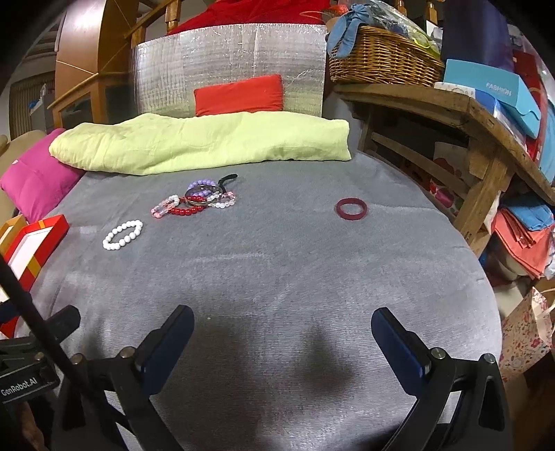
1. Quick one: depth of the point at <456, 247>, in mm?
Roughly 261 mm.
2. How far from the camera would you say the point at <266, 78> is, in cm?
Approximately 74 cm.
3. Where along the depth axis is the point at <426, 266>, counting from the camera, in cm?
Maybe 23 cm.
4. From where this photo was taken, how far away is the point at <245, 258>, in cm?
It's 22 cm away.
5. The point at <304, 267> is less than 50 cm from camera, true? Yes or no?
Yes.
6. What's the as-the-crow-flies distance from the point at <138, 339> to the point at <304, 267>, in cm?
I'd say 18 cm.
